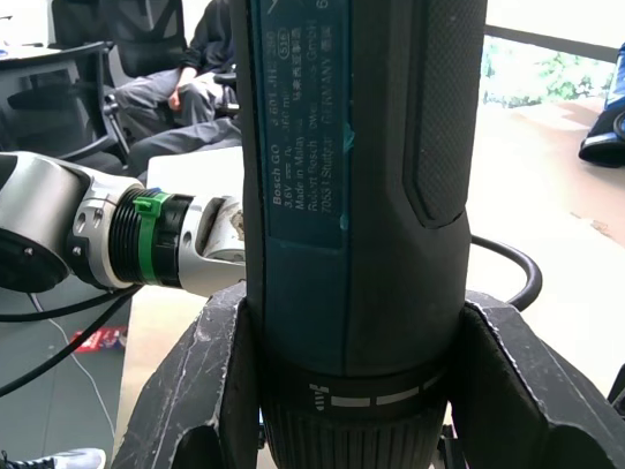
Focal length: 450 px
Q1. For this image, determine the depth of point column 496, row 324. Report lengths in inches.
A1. 2.9

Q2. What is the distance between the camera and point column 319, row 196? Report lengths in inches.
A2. 2.5

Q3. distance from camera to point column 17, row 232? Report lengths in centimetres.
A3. 23.8

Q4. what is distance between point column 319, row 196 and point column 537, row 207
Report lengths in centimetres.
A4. 43.2

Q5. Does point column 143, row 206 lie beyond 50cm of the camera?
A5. no

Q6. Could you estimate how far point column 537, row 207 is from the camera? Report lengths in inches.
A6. 17.1

